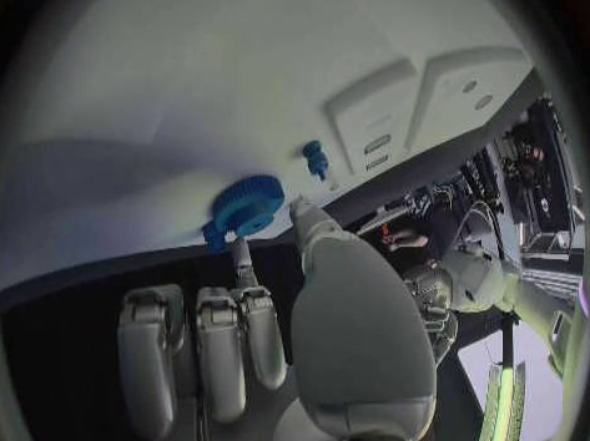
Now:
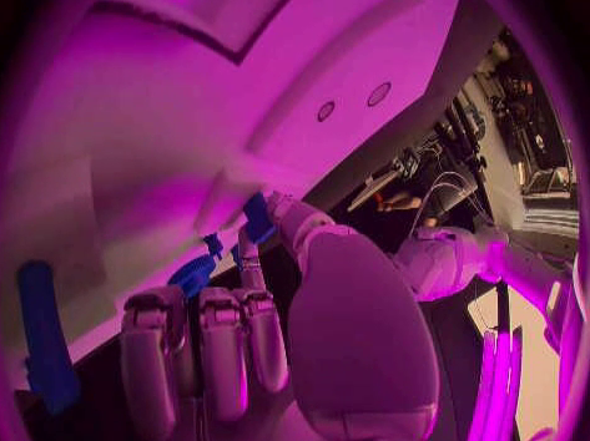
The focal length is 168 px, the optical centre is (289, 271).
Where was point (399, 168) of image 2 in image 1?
[411, 205]
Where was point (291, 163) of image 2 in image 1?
[418, 116]
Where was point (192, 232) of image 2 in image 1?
[317, 112]
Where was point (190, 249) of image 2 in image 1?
[284, 148]
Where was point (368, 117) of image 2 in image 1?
[462, 119]
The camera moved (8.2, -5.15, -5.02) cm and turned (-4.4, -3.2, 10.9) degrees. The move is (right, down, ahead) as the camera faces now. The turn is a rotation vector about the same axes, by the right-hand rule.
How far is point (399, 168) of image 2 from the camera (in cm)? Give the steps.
In image 1: (411, 205)
Lens distortion: too large to triangulate
Depth by eye ≈ 113.9 cm
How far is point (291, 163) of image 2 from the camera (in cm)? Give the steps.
In image 1: (418, 116)
Lens distortion: too large to triangulate
Depth by eye ≈ 12.1 cm
